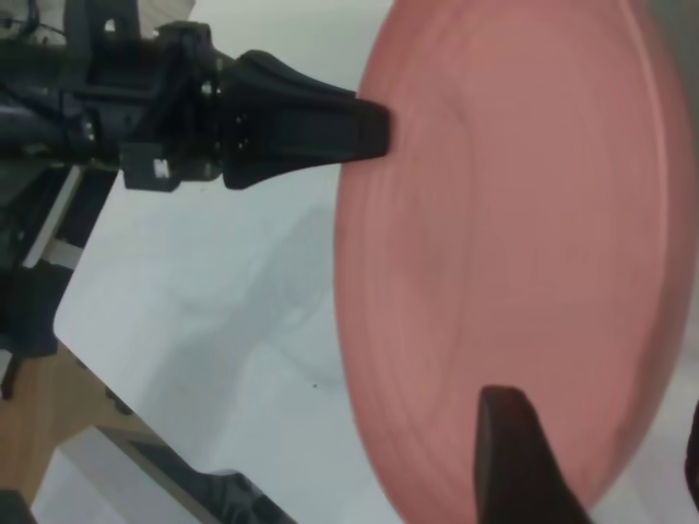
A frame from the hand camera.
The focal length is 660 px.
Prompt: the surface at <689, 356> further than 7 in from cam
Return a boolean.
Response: True

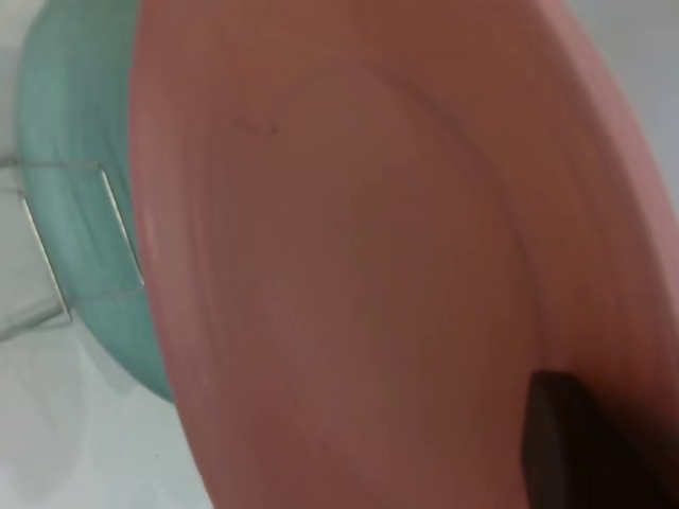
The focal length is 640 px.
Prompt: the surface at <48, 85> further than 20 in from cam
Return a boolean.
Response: False

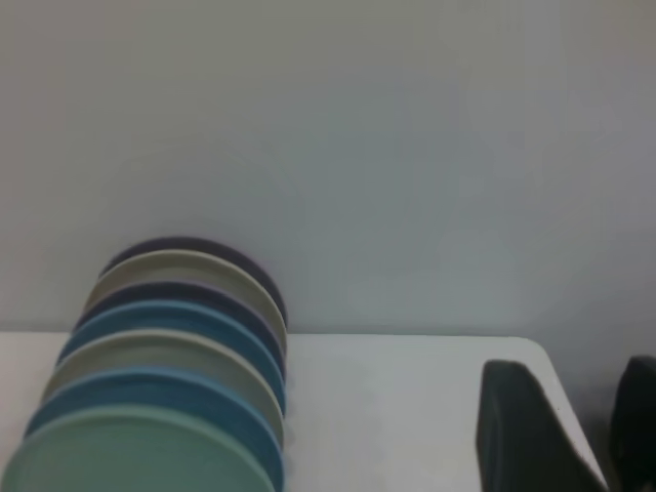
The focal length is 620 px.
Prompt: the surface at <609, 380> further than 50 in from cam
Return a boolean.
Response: False

